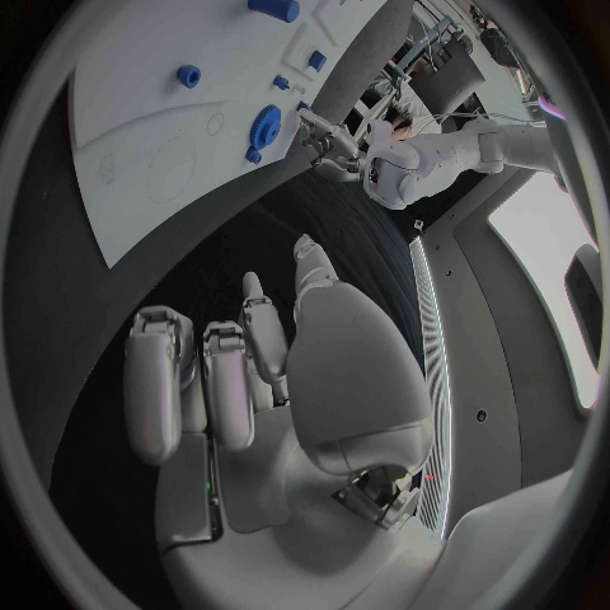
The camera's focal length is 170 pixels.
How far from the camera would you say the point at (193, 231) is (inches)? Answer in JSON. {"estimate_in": 9.6}
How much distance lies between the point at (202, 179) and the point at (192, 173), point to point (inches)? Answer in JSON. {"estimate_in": 0.9}
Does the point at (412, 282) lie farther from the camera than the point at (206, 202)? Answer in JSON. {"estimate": true}
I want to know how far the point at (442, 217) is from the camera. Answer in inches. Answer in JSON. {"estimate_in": 85.8}
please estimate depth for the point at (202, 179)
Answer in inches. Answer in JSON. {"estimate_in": 6.9}
